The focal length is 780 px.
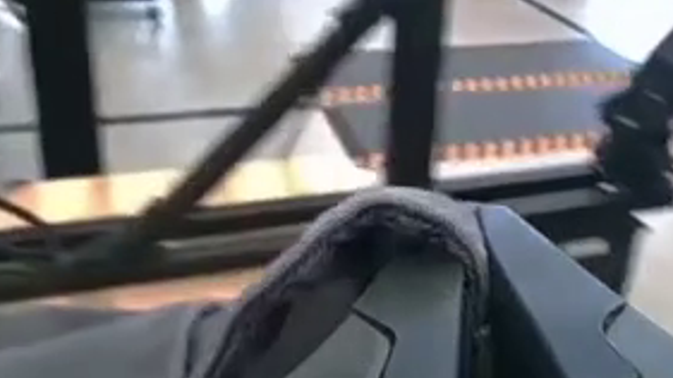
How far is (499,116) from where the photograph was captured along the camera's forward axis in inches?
103.43

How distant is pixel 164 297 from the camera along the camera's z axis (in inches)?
23.65

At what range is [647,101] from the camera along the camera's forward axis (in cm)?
68.2

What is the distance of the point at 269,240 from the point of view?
2.173ft

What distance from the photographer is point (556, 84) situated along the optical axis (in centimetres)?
291.8

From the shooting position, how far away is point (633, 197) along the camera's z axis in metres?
0.722

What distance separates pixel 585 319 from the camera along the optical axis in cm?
7.0

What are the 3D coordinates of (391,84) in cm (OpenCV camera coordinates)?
(4.4, -8.2, 59.9)

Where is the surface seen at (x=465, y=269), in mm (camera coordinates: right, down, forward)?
(14, 9, 84)

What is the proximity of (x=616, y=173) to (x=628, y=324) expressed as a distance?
27.71 inches

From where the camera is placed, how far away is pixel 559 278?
7.9cm

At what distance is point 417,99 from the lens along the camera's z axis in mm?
600

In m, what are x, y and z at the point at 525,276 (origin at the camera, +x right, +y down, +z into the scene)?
(0.020, 0.009, 0.080)
